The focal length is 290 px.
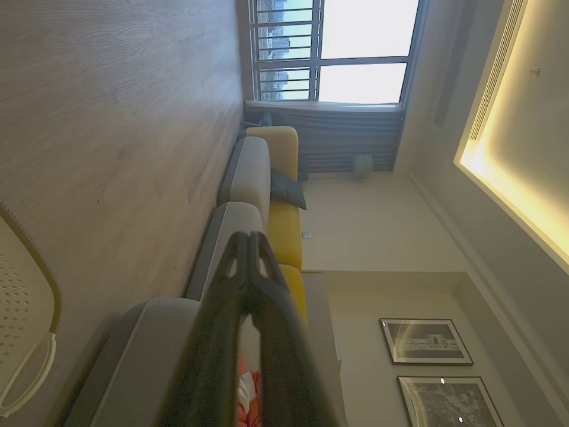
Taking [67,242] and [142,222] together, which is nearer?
[67,242]

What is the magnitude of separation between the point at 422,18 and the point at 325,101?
1.532 metres

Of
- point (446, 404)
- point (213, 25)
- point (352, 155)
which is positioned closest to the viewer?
point (213, 25)

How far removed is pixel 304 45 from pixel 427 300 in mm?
3429

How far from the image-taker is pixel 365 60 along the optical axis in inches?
161.96

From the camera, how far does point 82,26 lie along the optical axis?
642mm

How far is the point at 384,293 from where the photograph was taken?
3226 mm

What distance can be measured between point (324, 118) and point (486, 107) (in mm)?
1833

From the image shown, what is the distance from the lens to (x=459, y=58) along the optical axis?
3.637m

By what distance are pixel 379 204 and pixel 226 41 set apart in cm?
267.8

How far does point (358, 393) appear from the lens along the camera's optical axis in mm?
2453

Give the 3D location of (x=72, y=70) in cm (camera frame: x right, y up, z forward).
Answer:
(-50.4, 34.1, 61.8)

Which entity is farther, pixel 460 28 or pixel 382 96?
pixel 382 96

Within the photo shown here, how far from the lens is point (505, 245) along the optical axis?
3012mm

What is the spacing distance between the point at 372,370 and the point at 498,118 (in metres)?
2.957

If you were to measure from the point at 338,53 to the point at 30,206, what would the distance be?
14.083 ft

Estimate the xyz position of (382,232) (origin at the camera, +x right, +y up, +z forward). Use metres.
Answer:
(1.111, -0.217, 3.462)

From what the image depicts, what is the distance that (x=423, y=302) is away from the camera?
323.1 cm

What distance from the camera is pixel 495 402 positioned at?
8.108 feet

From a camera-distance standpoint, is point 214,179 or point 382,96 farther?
point 382,96

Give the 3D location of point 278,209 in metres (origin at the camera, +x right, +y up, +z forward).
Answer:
(-0.067, 0.049, 2.925)

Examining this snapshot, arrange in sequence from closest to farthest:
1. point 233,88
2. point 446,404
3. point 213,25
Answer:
point 213,25 → point 446,404 → point 233,88

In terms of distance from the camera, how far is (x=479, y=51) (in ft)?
10.851
